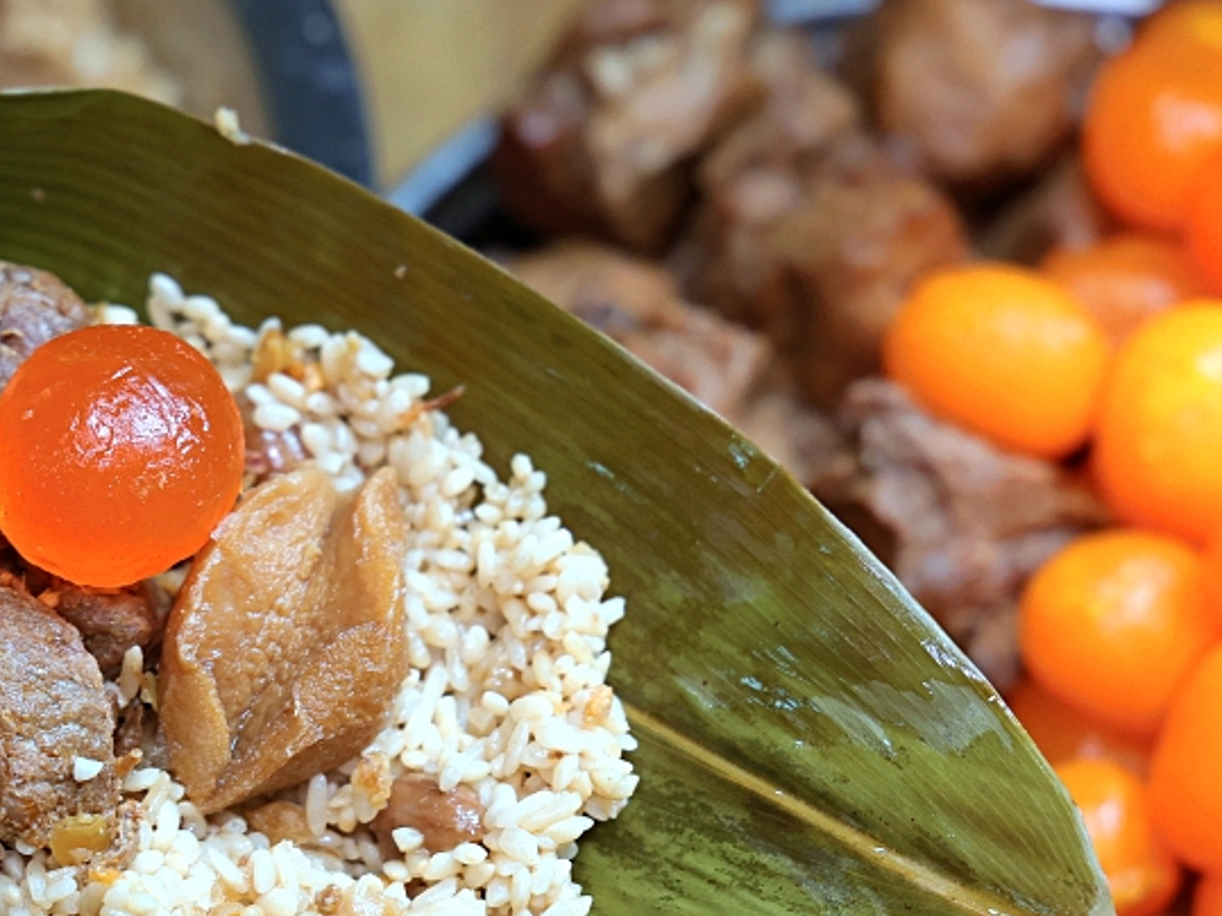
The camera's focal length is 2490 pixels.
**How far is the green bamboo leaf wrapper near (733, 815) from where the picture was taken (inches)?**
11

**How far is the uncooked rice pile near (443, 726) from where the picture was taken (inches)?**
11

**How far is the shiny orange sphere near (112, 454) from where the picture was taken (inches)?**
10

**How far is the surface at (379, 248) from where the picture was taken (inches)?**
12

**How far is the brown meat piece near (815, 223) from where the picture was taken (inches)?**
16

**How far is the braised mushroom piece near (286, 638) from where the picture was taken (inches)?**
11

